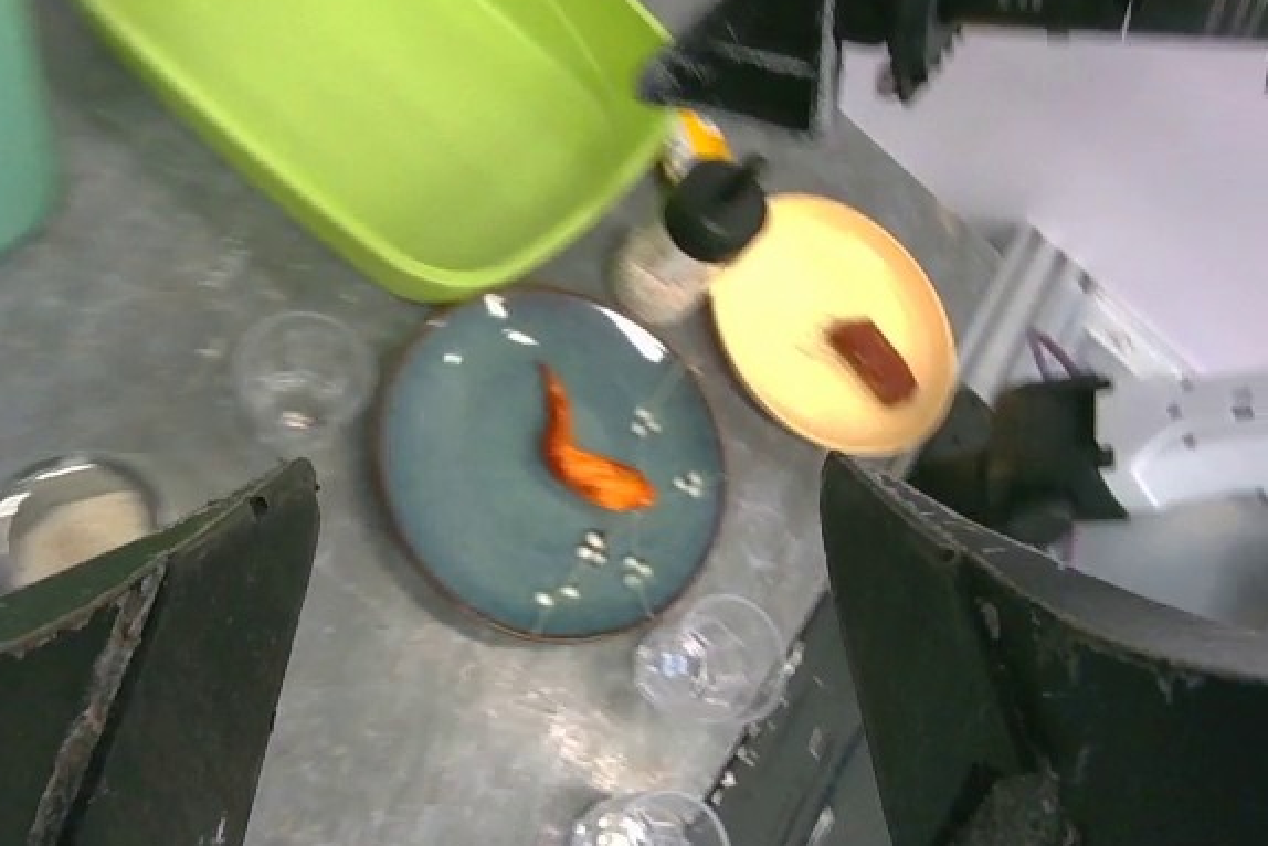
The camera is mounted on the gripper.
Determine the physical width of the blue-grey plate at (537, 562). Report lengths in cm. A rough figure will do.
21
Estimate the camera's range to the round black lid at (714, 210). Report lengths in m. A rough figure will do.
0.50
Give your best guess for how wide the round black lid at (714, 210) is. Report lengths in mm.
60
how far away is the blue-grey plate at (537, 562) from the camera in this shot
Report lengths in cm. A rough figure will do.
49
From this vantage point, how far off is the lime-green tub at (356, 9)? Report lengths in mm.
600
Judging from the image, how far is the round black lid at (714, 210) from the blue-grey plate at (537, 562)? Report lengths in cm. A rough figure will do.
22
